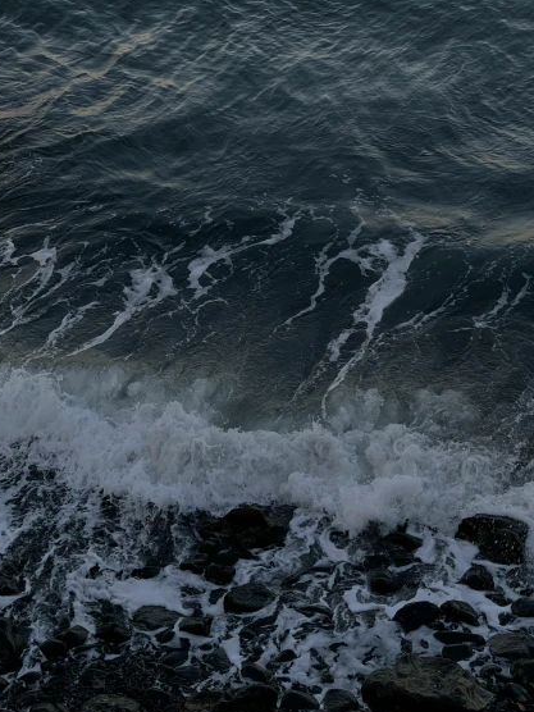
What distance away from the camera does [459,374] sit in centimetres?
1545

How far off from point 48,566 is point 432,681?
211 inches

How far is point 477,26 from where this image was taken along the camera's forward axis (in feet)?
86.9

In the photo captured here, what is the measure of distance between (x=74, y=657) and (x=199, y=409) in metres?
5.33

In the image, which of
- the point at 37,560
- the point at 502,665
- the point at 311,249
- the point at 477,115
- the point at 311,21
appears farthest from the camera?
the point at 311,21

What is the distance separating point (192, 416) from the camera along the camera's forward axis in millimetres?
14475

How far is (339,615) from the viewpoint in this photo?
11169 mm

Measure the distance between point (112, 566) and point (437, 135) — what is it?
14.6 meters

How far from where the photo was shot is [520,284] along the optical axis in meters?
17.5

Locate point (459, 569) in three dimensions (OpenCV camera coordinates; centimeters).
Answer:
(259, 288, 1185)

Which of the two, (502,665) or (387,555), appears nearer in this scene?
(502,665)

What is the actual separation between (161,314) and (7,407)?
12.5 ft

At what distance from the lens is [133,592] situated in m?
11.7

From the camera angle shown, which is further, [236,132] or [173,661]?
[236,132]

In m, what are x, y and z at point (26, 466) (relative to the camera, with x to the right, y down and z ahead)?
(-3.75, 1.73, 13.91)

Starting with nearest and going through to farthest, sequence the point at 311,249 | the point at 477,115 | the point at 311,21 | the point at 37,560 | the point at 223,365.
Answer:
1. the point at 37,560
2. the point at 223,365
3. the point at 311,249
4. the point at 477,115
5. the point at 311,21

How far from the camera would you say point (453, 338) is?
1634cm

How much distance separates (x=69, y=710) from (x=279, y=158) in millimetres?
15235

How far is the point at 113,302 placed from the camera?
17675 millimetres

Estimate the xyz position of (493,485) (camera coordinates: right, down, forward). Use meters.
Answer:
(3.38, 1.94, 13.10)

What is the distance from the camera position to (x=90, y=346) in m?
16.5

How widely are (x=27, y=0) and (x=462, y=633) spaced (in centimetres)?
2734

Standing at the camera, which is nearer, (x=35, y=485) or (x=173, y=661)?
(x=173, y=661)
